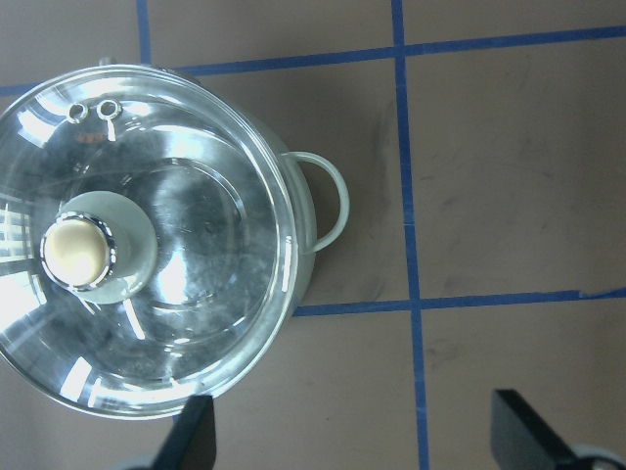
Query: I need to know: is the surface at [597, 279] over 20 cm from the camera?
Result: Yes
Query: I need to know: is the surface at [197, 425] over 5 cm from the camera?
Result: Yes
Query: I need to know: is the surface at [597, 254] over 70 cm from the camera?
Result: No
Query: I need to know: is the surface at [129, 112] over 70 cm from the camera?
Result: No
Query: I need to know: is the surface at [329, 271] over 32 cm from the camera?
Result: Yes
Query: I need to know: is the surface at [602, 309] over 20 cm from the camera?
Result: Yes
